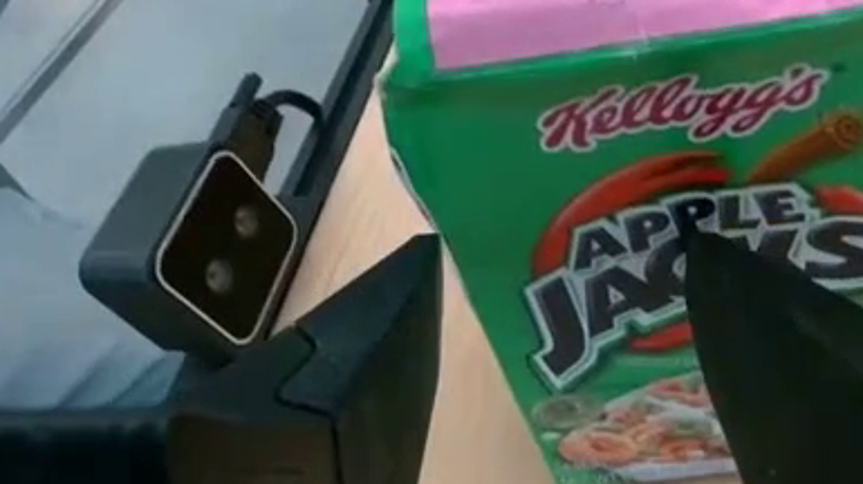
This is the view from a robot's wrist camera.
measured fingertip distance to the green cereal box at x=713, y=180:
0.03 metres.
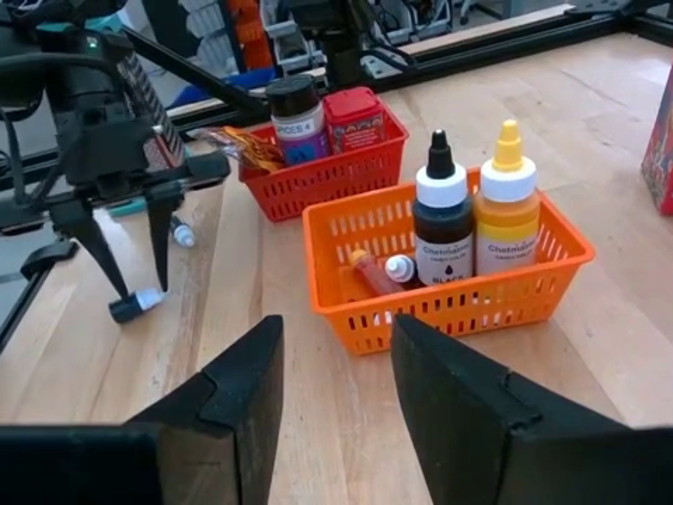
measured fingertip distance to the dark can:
0.32 metres.
